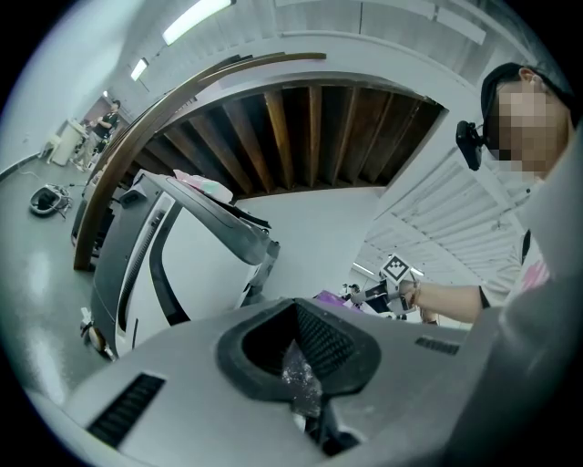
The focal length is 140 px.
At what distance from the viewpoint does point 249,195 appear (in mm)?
1794

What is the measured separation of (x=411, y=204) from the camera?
67.53 inches

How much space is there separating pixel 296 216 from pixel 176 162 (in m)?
1.457

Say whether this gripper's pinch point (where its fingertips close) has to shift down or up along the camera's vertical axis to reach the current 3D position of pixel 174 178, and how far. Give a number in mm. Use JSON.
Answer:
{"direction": "up", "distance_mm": 271}

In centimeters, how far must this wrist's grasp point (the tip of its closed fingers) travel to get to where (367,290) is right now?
32.8

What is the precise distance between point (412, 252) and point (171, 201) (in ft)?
13.801

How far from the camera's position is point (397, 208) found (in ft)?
6.457

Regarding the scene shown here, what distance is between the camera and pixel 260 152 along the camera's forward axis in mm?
1185

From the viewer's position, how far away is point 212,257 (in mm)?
365

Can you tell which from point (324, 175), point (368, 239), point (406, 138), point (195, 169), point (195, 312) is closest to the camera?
point (195, 312)

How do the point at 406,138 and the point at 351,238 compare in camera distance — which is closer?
the point at 406,138

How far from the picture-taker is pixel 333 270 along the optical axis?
5.018 ft

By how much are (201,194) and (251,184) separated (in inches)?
54.37

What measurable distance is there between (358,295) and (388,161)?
1.711 metres

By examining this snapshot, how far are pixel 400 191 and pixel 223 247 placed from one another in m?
1.961

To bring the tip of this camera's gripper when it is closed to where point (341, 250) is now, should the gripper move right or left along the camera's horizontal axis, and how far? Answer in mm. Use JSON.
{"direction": "right", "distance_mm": 569}

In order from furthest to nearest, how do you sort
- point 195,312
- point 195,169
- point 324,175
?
1. point 324,175
2. point 195,169
3. point 195,312

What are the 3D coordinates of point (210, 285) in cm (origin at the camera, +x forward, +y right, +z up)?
(36.5, -24.7, -16.1)

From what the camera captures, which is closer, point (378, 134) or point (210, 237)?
point (210, 237)

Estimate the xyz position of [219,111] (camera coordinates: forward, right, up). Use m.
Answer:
(0.697, -0.506, 0.828)

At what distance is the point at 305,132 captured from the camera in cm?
95.9

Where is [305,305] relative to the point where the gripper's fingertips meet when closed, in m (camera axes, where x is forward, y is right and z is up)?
(-0.015, 0.002, -0.001)

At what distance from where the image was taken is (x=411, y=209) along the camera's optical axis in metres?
1.791

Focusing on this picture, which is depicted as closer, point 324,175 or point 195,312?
point 195,312

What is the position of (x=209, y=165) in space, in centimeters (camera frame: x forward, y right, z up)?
(123.1, -86.6, 69.5)

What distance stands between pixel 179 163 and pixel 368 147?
185.5cm

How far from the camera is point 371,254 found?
401.2cm
